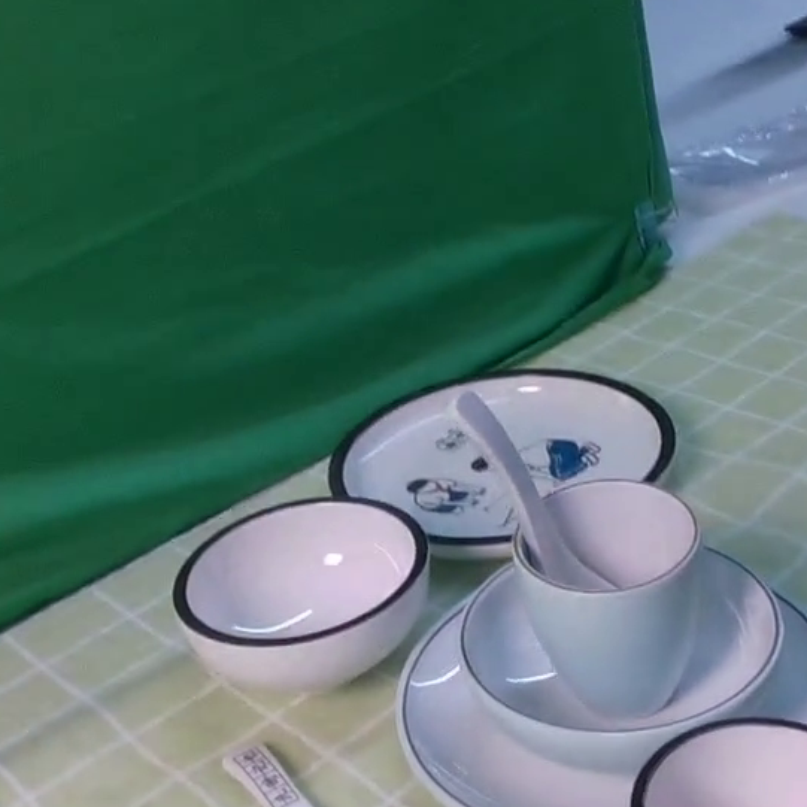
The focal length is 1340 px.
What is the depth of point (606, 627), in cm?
50.2
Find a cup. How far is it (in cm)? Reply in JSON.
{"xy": [610, 631], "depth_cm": 50.3}
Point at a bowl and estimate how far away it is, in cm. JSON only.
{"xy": [299, 598], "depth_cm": 62.3}
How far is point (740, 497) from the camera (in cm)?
70.3
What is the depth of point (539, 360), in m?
0.88
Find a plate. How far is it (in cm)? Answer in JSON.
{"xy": [591, 430], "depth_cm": 77.5}
